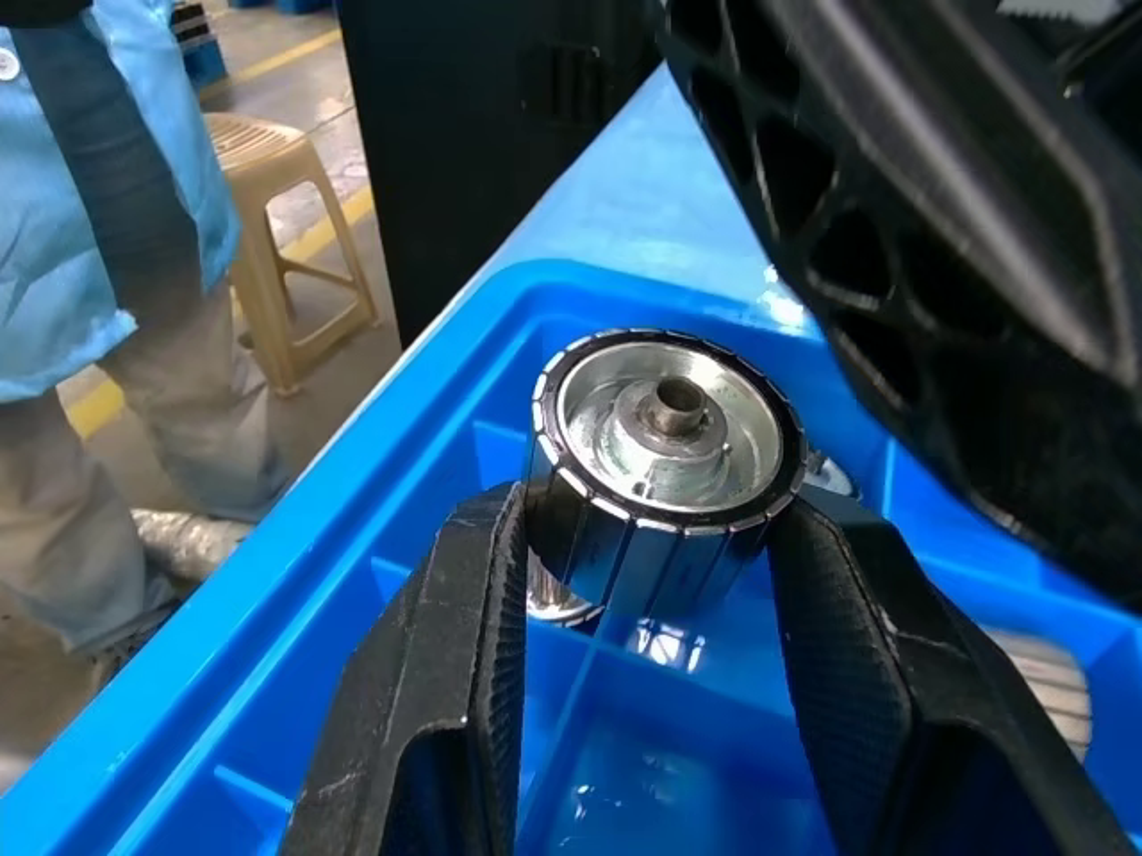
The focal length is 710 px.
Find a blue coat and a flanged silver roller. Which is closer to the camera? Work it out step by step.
Blue coat: pixel (61, 320), depth ≈ 58.3 cm
Flanged silver roller: pixel (668, 446), depth ≈ 8.5 cm
Comparison: 8.5 < 58.3
Closer: flanged silver roller
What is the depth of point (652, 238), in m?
0.34
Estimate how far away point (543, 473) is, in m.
0.09
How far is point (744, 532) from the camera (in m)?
0.08
